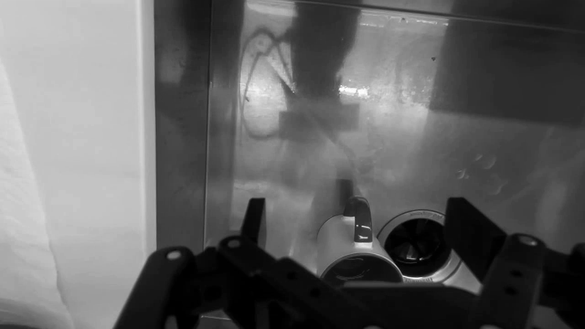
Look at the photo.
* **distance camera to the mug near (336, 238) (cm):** 38
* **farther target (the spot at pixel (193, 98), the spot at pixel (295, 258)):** spot at pixel (295, 258)
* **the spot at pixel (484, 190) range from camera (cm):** 41
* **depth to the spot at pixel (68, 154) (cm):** 24
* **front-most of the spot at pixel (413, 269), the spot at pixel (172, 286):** spot at pixel (172, 286)
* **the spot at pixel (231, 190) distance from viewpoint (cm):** 42
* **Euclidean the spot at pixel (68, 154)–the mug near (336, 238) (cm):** 27
